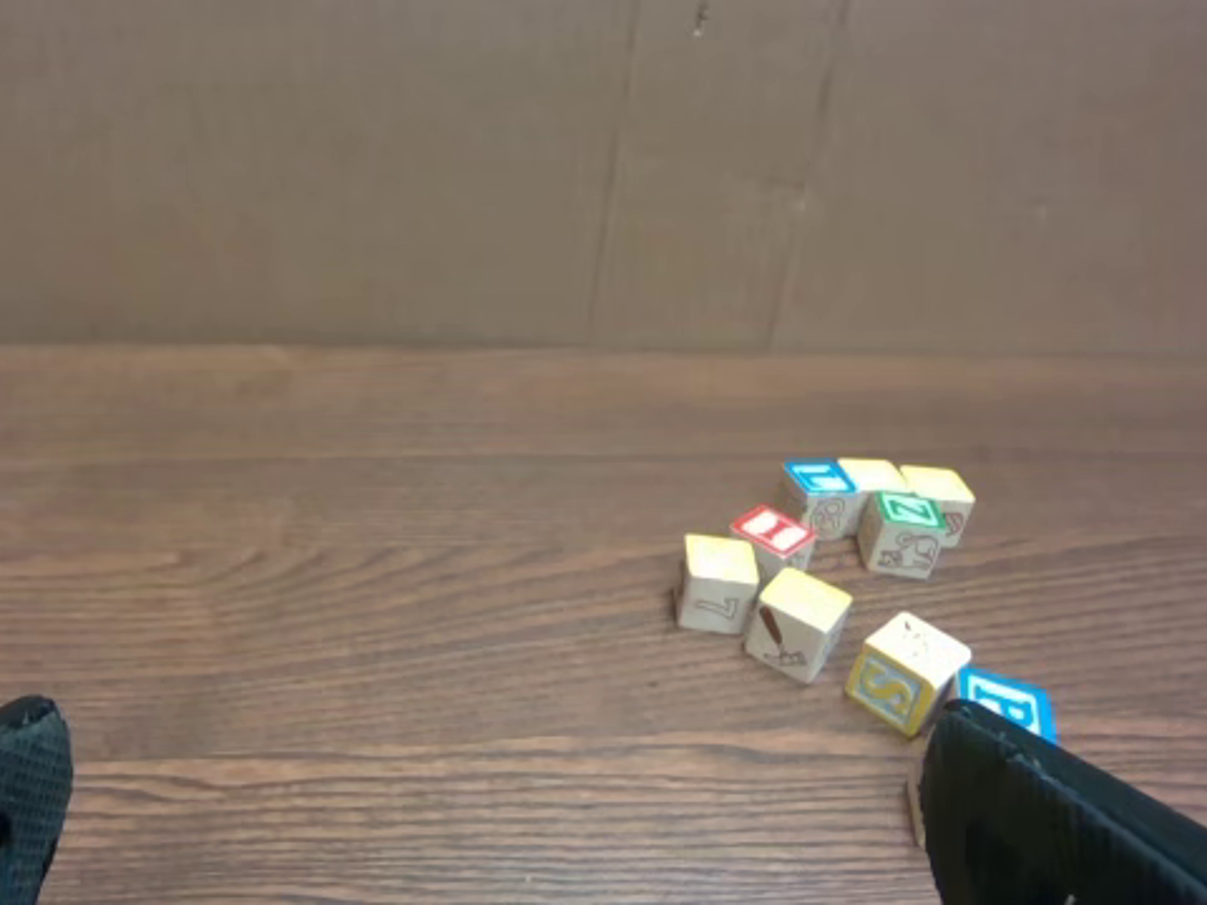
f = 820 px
Of the blue block at (1027,700) and the pale block at (715,599), the one with the larger depth is the pale block.
The small wooden block at (798,619) sits 0.326 m from the camera.
Measured across, the small wooden block at (798,619) comes to 0.033 m.
The pale block at (715,599) is roughly 0.031 m across.
Measured in 3D, the distance from the pale block at (715,599) to the small wooden block at (798,619) is 0.036 m.
